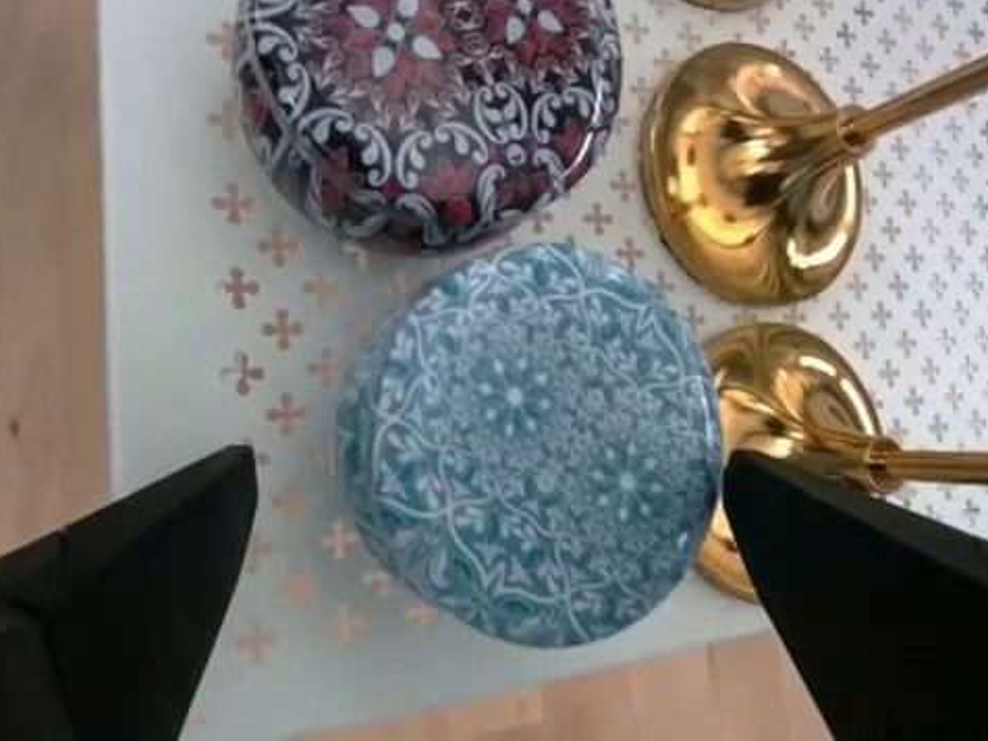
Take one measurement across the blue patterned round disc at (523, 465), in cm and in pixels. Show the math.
True size ≈ 5.6 cm
Endpoints: (441, 608), (631, 277)
Size in pixels = √((631 - 441)² + (608 - 277)²) = 382 px
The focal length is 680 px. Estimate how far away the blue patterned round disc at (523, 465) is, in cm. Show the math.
Distance = focal length · true size / size in pixels = 680 · 5.6 / 382 = 10.0 cm
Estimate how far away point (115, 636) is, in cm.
6.8
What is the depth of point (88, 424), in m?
0.25
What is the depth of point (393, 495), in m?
0.09
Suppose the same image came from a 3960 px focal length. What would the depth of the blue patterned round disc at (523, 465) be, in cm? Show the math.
Distance = focal length · true size / size in pixels = 3960 · 5.6 / 382 = 58.1 cm
